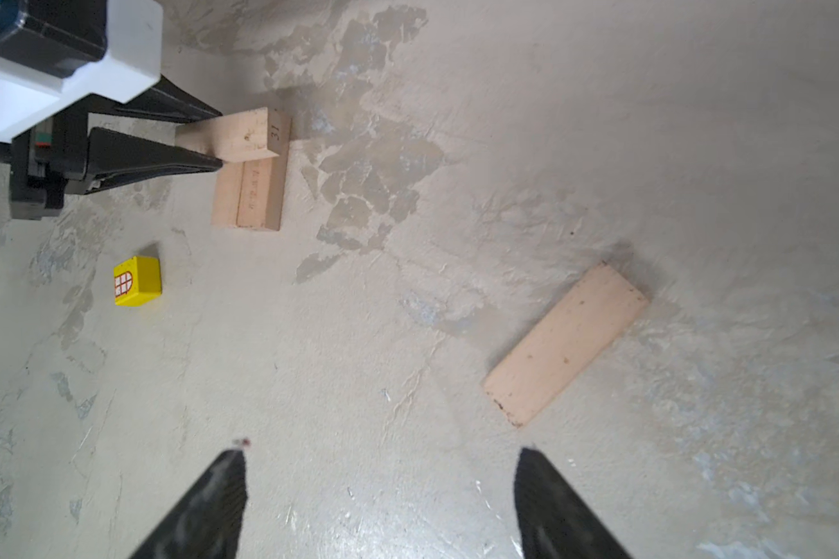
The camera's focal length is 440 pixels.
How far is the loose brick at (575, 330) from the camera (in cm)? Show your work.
Real span ~ 7.4 cm
Opposite edges: (497, 405), (628, 280)
Span in the image = sqrt((628 - 497)**2 + (405 - 280)**2) = 181 px
Depth = focal length * real span / span in the image = 440 * 7.4 / 181 = 18.0 cm
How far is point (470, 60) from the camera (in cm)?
24.3
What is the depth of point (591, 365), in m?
0.191
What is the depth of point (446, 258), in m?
0.231
